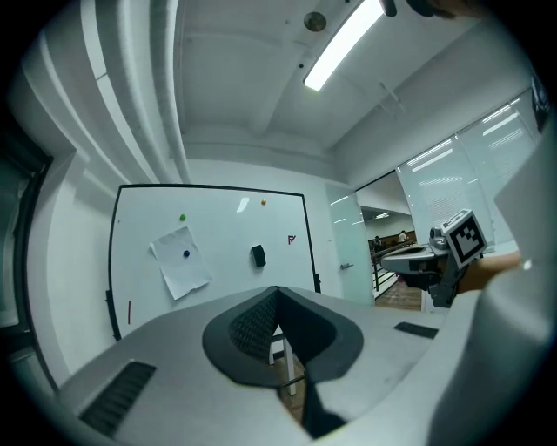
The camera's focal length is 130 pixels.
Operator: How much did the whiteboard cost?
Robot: The photo can't show what the whiteboard cost.
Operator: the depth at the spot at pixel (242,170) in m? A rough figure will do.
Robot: About 1.6 meters
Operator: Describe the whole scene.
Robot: A wide, fisheye view shows a pale room with a dark-framed whiteboard, a bright ceiling light and large pipes running along the upper left. Dark gripper fingers are in the foreground, and on the right another device carries a black-and-white square marker. Beyond it are glass panels and an opening into another area.
